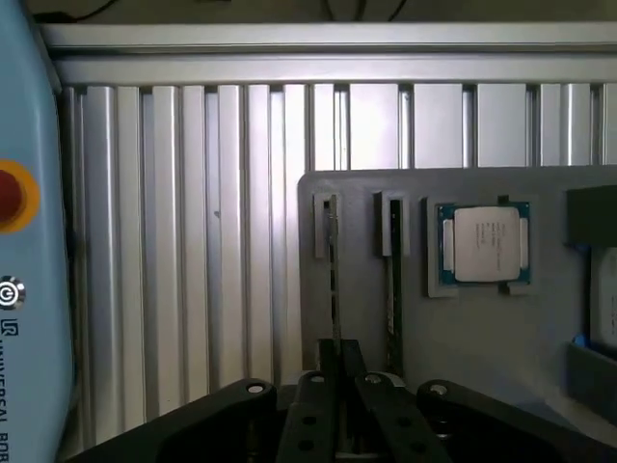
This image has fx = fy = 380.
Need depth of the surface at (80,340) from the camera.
0.233 m.

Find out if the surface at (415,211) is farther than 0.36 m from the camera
No.

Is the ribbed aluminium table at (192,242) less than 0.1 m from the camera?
No.

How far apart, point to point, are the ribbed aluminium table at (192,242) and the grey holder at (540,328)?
0.218 m.

